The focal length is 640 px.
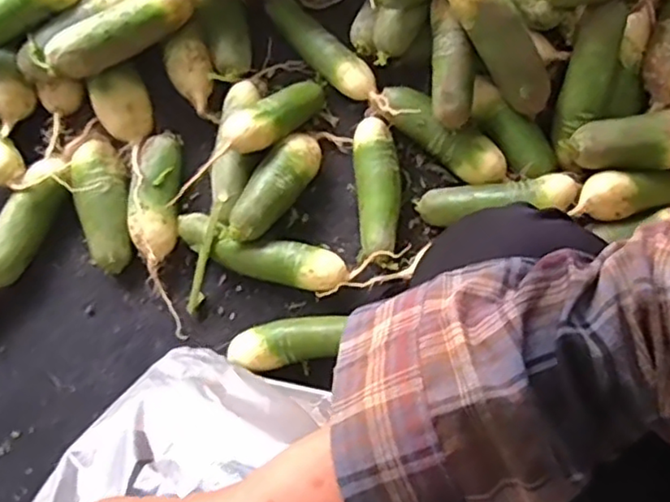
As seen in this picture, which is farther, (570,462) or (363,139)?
(363,139)

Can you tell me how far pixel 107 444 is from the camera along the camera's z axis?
408 mm

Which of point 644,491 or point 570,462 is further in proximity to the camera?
point 644,491

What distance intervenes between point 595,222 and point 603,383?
52.3cm

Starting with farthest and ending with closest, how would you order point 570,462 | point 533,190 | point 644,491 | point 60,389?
point 60,389 > point 533,190 > point 644,491 > point 570,462

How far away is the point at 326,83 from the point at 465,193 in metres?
0.236

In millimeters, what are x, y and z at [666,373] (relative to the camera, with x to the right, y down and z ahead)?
(123, 45, 227)

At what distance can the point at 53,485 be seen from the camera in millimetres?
385

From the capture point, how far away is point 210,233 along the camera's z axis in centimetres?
78.0

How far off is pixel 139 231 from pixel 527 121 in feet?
1.568

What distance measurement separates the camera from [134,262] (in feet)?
2.686

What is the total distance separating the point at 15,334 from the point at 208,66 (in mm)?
407

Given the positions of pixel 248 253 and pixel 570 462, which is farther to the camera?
pixel 248 253

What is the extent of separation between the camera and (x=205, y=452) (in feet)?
1.312

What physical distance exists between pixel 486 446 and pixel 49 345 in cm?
69.6

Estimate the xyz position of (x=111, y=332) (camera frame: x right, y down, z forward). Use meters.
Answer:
(-0.269, 0.101, 0.806)

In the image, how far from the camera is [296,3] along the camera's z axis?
2.803 ft

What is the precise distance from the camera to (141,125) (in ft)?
2.707

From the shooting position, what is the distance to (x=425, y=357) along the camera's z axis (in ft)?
0.847

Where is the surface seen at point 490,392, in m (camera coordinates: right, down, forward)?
(0.060, 0.054, 0.239)

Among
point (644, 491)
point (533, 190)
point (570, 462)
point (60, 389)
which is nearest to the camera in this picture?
point (570, 462)

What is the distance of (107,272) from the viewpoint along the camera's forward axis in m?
0.812

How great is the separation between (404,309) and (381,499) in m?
0.082
